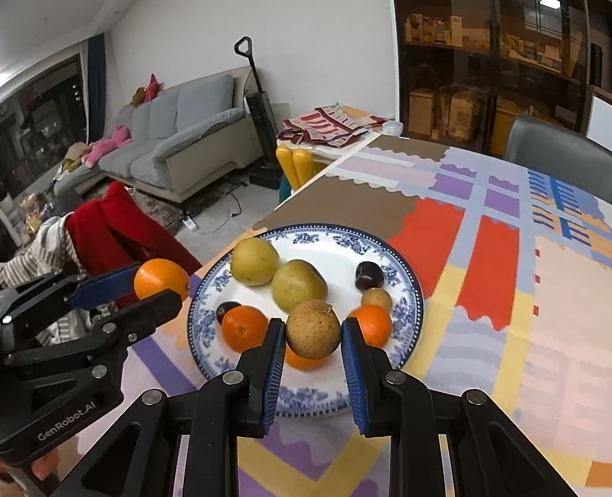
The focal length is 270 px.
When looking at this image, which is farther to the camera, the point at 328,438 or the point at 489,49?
the point at 489,49

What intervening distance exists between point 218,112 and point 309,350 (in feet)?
7.118

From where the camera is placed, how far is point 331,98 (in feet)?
5.158

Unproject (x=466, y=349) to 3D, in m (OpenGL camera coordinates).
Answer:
(0.136, -0.086, -0.192)

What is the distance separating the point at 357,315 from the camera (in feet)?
0.641

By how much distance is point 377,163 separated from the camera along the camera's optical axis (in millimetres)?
471

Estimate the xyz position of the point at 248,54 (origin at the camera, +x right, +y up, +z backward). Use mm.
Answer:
(-382, 1259, -1421)

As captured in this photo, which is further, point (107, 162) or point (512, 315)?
point (107, 162)

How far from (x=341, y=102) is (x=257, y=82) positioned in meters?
0.594

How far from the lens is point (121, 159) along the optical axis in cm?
217.8

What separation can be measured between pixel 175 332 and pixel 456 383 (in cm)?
26.2

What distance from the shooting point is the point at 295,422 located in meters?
0.173

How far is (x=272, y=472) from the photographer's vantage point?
0.144 meters

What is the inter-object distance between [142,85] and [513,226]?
4.056 m

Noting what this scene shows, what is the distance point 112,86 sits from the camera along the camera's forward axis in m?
2.900

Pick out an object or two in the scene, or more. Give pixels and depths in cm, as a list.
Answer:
- small brown fruit (377, 297): 21.9 cm
- plate (340, 239): 30.5 cm
- brown round fruit (312, 328): 11.1 cm
- colourful patchwork cloth (530, 301): 21.0 cm

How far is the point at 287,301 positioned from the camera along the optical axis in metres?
0.220

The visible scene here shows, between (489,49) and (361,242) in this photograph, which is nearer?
(361,242)
